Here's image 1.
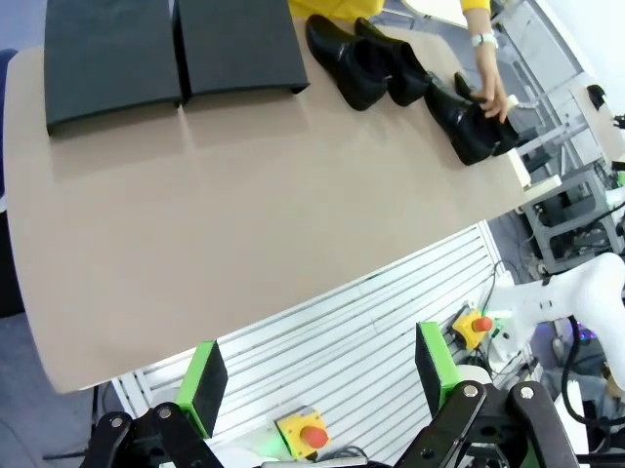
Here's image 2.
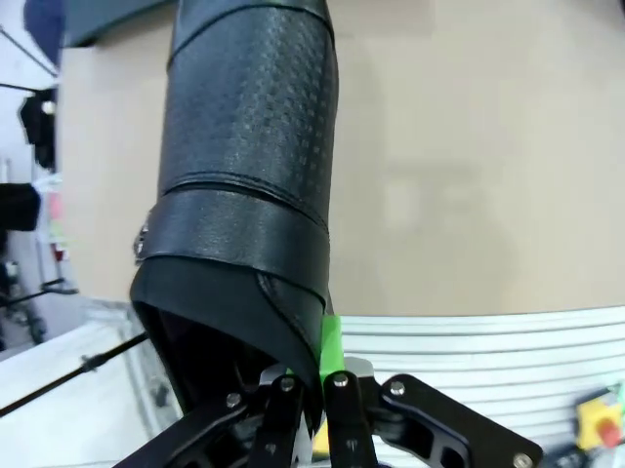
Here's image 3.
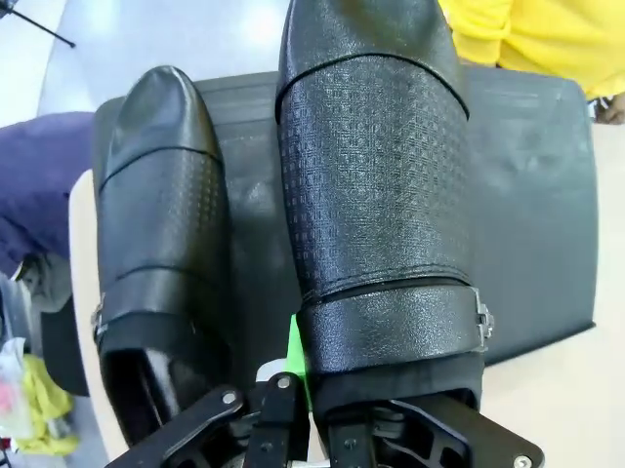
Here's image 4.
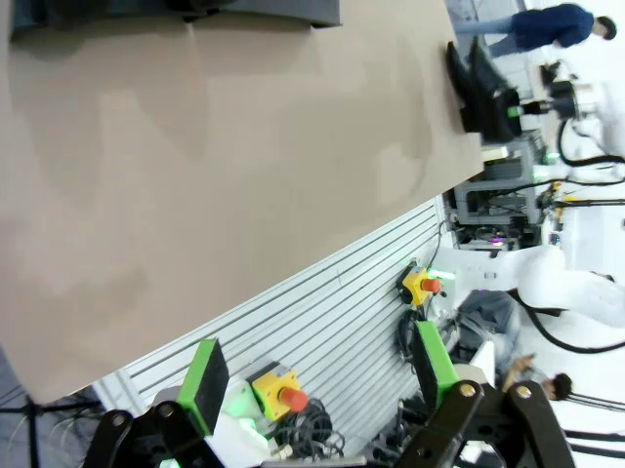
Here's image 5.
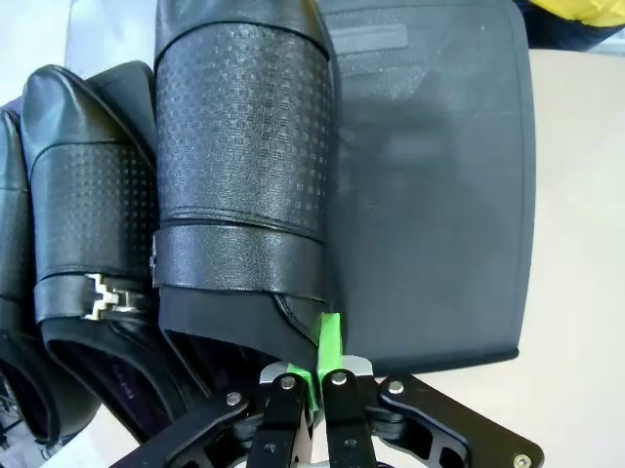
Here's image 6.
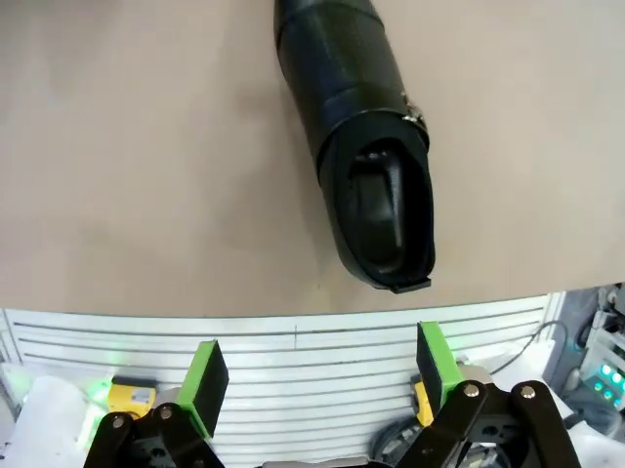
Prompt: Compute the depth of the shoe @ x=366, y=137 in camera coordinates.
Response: It's roughly 192mm from the lens.

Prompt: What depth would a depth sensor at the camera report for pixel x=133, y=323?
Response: I'd say 453mm.

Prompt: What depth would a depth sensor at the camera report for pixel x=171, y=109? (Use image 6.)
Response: It's roughly 252mm from the lens.

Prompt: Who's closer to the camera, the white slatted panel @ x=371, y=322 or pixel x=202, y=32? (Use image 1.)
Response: Closer: pixel x=202, y=32

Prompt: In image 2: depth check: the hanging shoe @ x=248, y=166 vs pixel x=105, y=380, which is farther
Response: Pixel x=105, y=380 is further away.

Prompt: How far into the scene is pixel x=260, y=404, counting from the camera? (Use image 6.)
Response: 532mm.

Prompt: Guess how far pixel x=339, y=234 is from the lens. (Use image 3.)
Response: Pixel x=339, y=234 sits about 110mm away.

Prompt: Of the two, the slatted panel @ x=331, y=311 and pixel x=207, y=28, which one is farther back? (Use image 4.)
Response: The slatted panel @ x=331, y=311 is more distant.

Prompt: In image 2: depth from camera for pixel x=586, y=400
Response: 433mm or so.

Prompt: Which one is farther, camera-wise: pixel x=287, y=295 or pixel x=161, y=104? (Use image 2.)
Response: I'd go with pixel x=161, y=104.

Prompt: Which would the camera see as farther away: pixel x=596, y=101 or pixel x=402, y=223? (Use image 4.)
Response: Pixel x=402, y=223, by depth.

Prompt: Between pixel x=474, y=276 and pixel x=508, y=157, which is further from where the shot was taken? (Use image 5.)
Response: It's pixel x=474, y=276.

